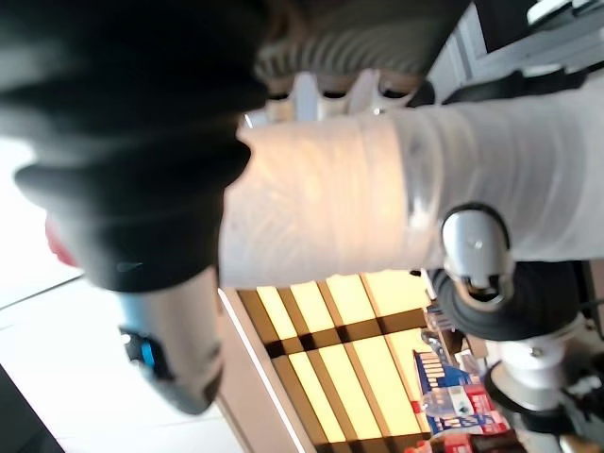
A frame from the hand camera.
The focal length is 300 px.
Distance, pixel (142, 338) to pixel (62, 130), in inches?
1.8
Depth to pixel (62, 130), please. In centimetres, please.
4.5
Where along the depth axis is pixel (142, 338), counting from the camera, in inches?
2.8
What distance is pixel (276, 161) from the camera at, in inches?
5.0
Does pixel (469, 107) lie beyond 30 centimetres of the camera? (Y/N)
N.
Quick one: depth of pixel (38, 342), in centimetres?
105.4
